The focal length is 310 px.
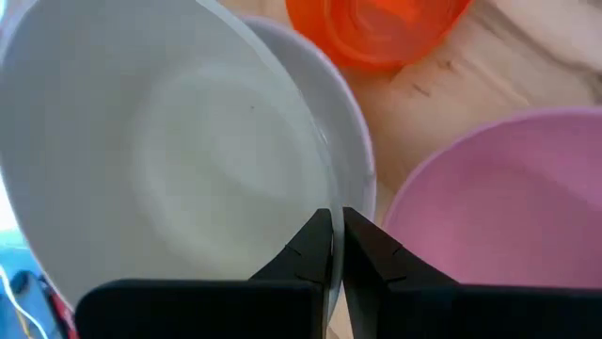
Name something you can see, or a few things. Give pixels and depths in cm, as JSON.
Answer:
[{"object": "white bowl", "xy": [170, 160], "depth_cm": 15.8}]

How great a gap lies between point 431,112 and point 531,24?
0.244 ft

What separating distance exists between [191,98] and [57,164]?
76 mm

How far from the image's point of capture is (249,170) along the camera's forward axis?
14.7 centimetres

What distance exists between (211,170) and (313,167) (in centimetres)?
5.6

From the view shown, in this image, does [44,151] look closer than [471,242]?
Yes

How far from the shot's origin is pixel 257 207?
151 mm

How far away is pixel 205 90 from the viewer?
0.139 meters

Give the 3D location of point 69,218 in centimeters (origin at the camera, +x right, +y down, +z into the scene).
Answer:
(-12.0, 2.3, 15.4)

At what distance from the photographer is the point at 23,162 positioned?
14.2 centimetres

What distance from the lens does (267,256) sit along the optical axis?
155 mm

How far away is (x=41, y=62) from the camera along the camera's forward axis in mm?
126

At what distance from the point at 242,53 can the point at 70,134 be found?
0.323 ft

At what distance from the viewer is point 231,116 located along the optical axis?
140mm

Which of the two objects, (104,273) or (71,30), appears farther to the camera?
(104,273)

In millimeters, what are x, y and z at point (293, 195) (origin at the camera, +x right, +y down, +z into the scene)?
(-5, 10, 142)

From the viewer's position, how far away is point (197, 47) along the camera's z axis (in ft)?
0.415

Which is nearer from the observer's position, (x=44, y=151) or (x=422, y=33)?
(x=44, y=151)
